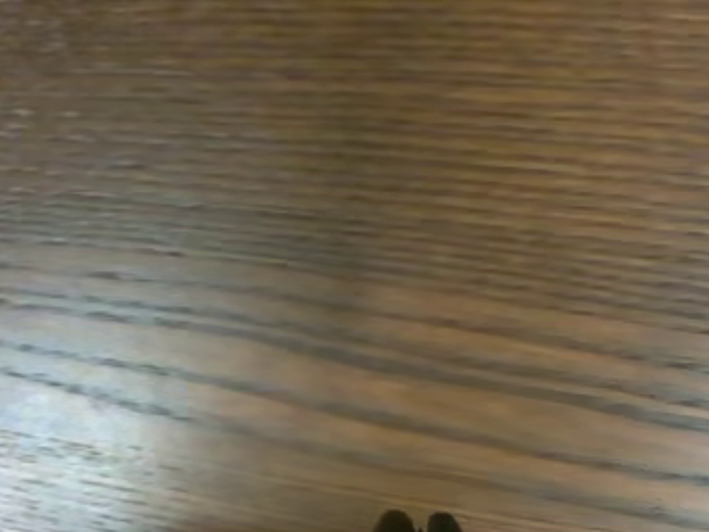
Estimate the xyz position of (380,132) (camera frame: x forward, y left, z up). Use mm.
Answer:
(118, -5, 23)

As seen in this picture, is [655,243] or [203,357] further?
[203,357]

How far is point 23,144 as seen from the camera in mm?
142

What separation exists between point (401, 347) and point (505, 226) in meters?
0.030

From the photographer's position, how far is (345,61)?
4.61 inches

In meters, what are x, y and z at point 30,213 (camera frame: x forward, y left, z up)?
(0.146, 0.066, 0.011)

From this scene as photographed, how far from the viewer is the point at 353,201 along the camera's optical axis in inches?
4.84

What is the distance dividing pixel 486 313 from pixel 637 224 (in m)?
0.030

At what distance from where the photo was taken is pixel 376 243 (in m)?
0.123

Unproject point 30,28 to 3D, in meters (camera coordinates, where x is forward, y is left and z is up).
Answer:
(0.135, 0.060, 0.045)

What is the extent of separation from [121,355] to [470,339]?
75mm

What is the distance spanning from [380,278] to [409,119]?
29 mm

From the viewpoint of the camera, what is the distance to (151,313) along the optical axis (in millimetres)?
143

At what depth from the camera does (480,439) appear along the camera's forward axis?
0.416ft

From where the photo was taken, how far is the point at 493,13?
0.352 ft

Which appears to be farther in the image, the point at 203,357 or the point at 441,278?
the point at 203,357

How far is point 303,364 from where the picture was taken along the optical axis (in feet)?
0.443

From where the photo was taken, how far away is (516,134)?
0.364ft

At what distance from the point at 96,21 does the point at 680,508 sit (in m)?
0.140

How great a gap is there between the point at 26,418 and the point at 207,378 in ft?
0.166
